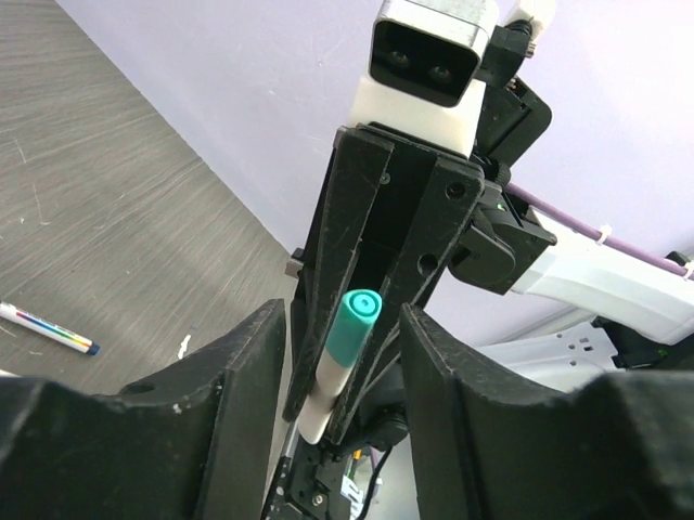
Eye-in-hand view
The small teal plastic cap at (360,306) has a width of 1.1 cm.
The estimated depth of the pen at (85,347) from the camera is 33.8 cm.
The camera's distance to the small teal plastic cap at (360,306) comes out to 12.7 cm.
